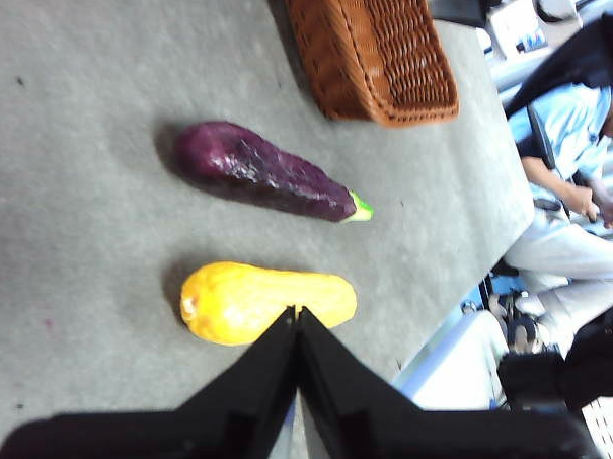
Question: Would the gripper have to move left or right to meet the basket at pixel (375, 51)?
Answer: right

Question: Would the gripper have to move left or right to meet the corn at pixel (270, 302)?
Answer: left

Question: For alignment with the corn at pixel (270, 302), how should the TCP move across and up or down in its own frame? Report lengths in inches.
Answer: left by 0.6 inches and down by 2.0 inches

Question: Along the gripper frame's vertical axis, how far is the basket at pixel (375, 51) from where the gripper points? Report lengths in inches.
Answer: up by 3.0 inches

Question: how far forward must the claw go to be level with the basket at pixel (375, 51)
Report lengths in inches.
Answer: approx. 15.6 inches

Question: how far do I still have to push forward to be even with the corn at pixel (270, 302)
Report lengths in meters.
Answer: approx. 0.101 meters

